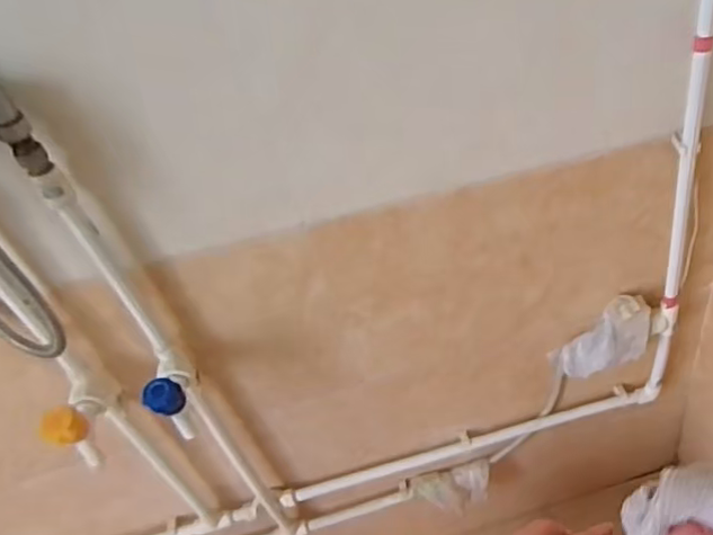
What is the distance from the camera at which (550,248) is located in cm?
97.1

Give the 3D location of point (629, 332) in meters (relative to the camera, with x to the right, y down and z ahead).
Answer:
(0.431, 0.099, 1.027)

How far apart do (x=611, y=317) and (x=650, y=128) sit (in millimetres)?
305

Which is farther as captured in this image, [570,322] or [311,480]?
[311,480]

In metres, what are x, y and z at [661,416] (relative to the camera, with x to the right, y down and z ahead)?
(0.657, 0.315, 1.357)

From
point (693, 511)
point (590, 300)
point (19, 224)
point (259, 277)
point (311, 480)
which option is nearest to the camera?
point (693, 511)

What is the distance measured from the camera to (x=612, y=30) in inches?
31.12

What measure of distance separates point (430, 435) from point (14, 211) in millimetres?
689

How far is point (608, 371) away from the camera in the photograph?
109.3 centimetres

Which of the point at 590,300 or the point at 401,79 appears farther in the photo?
the point at 590,300

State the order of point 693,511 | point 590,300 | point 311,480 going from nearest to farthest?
point 693,511 < point 590,300 < point 311,480

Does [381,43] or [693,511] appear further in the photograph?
[381,43]

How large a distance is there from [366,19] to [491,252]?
1.139 ft

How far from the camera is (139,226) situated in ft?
2.847

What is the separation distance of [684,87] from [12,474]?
1.073 metres

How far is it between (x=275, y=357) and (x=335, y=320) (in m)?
0.107

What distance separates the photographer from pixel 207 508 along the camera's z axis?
1199 mm

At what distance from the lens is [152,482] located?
1.162 metres

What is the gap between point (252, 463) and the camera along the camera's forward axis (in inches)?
44.91

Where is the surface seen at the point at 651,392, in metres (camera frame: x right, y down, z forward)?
(0.548, 0.227, 1.182)

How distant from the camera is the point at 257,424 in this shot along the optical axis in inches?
43.22

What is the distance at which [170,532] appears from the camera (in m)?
1.244

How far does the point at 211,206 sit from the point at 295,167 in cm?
11.4
